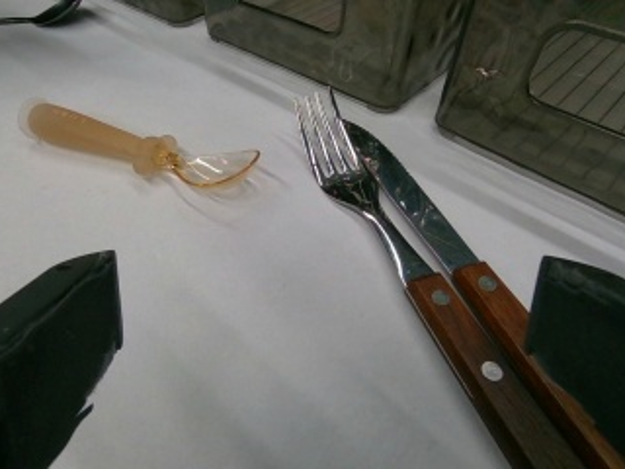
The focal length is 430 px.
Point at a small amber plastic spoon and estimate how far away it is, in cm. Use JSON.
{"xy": [53, 124], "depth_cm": 20.6}
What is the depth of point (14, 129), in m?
0.23
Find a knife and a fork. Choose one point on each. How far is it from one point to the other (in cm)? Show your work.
Knife: at (502, 313), depth ≈ 13.3 cm
Fork: at (534, 444), depth ≈ 10.8 cm
Difference across the image ≈ 3.0 cm
Depth difference = 13.3 - 10.8 = 2.5 cm
Distance = √(difference across the image² + depth difference²) = √(3.0² + 2.5²) = 3.9 cm
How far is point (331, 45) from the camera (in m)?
0.22
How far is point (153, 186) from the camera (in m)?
0.19
